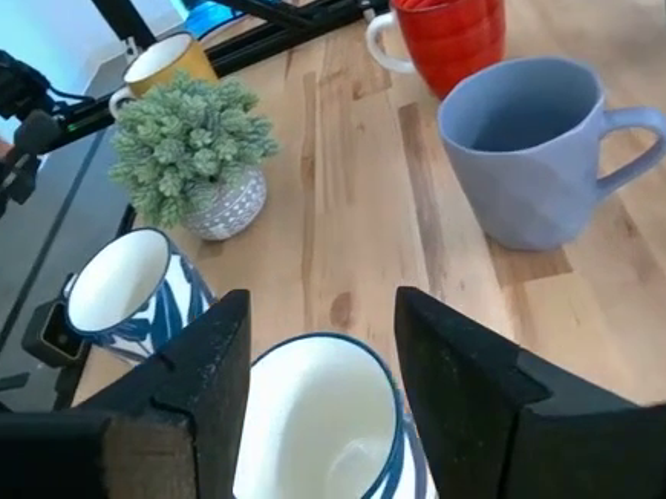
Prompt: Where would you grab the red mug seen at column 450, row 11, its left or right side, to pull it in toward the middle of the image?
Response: left

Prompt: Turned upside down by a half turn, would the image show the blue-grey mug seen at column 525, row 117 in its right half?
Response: no

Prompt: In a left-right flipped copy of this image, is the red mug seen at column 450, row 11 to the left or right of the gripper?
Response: left

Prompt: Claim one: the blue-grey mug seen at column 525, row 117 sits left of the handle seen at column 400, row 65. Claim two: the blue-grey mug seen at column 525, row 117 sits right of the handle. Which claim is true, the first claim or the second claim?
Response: the second claim

